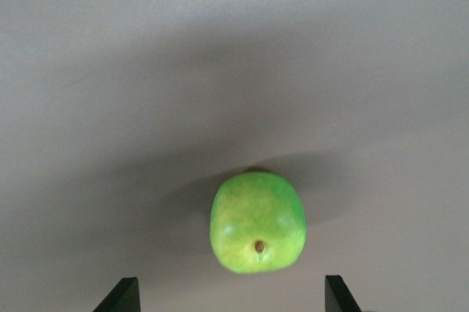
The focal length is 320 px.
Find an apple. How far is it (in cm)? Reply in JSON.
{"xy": [257, 223], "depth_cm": 23.3}
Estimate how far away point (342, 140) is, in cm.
27.0
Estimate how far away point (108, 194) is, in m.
0.286
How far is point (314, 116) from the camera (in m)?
0.259
